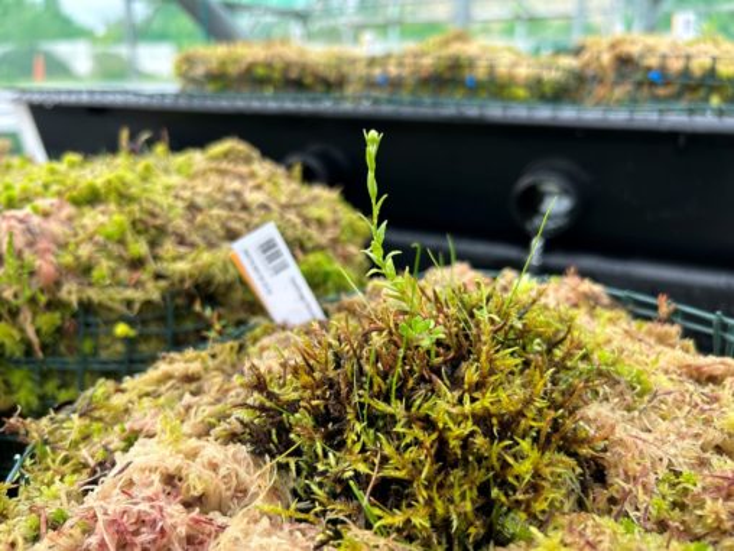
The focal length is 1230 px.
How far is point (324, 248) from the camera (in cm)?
63.6
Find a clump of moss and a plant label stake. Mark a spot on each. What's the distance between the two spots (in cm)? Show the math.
Clump of moss: at (431, 408), depth: about 40.3 cm
Plant label stake: at (275, 276), depth: about 56.0 cm
Gap across the image: about 7.6 cm
Depth gap = 56.0 - 40.3 = 15.7 cm
Total distance = sqrt(gap across the image^2 + depth gap^2) = sqrt(7.6^2 + 15.7^2) = 17.4 cm
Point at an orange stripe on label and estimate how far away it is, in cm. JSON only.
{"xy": [246, 276], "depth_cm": 56.1}
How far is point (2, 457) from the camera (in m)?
0.571
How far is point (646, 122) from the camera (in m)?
0.735
